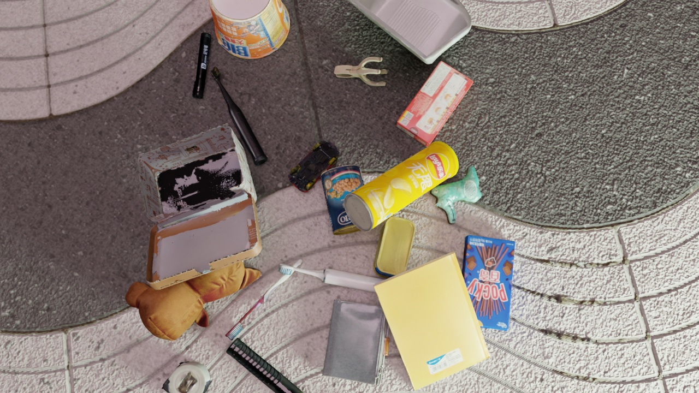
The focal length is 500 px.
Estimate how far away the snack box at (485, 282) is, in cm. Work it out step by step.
Edges: (492, 238), (485, 328)
Actual span ≈ 15.8 cm
Span in the image = √((492 − 485)² + (328 − 238)²) = 90 px
Depth = focal length × actual span ÷ span in the image = 500 × 15.8 ÷ 90 = 87.8 cm
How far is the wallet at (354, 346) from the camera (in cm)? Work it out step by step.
Edges: (363, 303), (351, 380)
Actual span ≈ 13.3 cm
Span in the image = √((363 − 351)² + (380 − 303)²) = 78 px
Depth = focal length × actual span ÷ span in the image = 500 × 13.3 ÷ 78 = 85.3 cm
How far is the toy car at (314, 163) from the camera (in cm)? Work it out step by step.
Edges: (334, 144), (294, 186)
Actual span ≈ 10.5 cm
Span in the image = √((334 − 294)² + (186 − 144)²) = 58 px
Depth = focal length × actual span ÷ span in the image = 500 × 10.5 ÷ 58 = 90.5 cm
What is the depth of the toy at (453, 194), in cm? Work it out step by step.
Edges: (436, 205), (479, 179)
Actual span ≈ 9.1 cm
Span in the image = √((479 − 436)² + (205 − 179)²) = 50 px
Depth = focal length × actual span ÷ span in the image = 500 × 9.1 ÷ 50 = 91.0 cm
